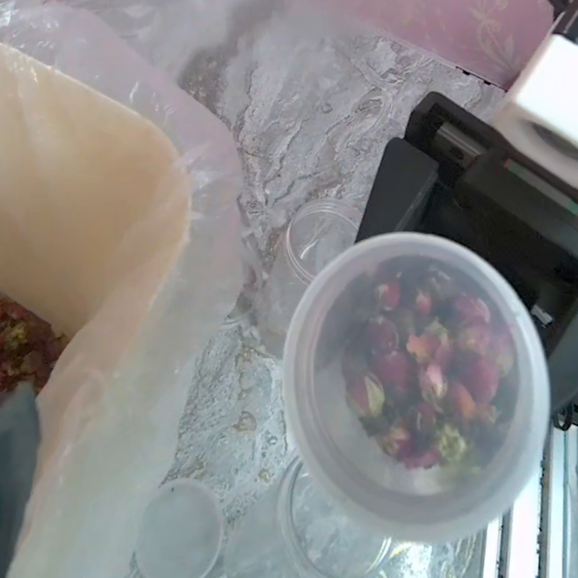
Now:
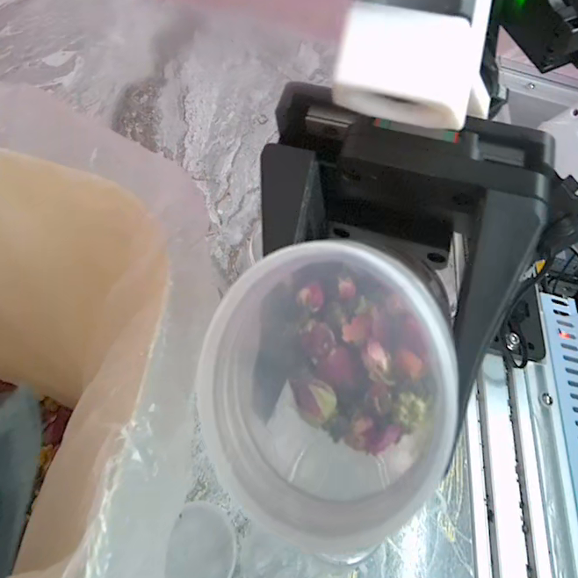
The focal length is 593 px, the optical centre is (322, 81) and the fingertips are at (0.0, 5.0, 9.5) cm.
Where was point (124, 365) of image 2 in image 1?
[120, 313]
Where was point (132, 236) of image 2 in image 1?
[157, 182]
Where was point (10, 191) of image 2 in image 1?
[49, 111]
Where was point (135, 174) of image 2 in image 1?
[174, 119]
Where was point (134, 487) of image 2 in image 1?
[105, 445]
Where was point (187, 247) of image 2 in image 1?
[212, 206]
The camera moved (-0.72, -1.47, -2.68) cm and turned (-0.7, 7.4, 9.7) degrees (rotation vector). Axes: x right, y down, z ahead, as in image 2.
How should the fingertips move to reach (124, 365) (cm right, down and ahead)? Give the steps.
Same point in image 1: (120, 313)
Lens distortion: small
Without the rotation = (120, 313) rotated by (0.7, -7.4, -9.7) degrees = (76, 355)
Shift in x = 76 - 124 = -48 px
Pixels from centre = 76 - 322 = -246 px
Depth = (focal length × move right - pixels from centre × move ahead) / shift = (593 × (-0.72) - (-246) × (-2.68)) / (-48) = (-426.96 - 659.28) / (-48) = -1086.24 / (-48) = 22.6 cm
Right of the camera ≈ -7.6 cm
Down from the camera ≈ 10.2 cm
From the fingertips = (right, down, depth) - fingertips = (-7.6, 10.2, 22.6) - (0.0, 5.0, 9.5) = (-7.6, 5.2, 13.1) cm
If I closed now, would that point be between the fingertips? no
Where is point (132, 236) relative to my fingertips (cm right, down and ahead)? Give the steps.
Same point in image 1: (157, 182)
Lens distortion: small
Without the rotation = (157, 182) rotated by (0.7, -7.4, -9.7) degrees = (92, 213)
Shift in x = 92 - 132 = -40 px
Pixels from centre = 92 - 322 = -230 px
Depth = (focal length × move right - pixels from centre × move ahead) / shift = (593 × (-0.72) - (-230) × (-2.68)) / (-40) = (-426.96 - 616.4) / (-40) = -1043.36 / (-40) = 26.1 cm
Right of the camera ≈ -8.3 cm
Down from the camera ≈ 6.4 cm
From the fingertips = (right, down, depth) - fingertips = (-8.3, 6.4, 26.1) - (0.0, 5.0, 9.5) = (-8.3, 1.4, 16.6) cm
If I closed now, would that point be between the fingertips? no
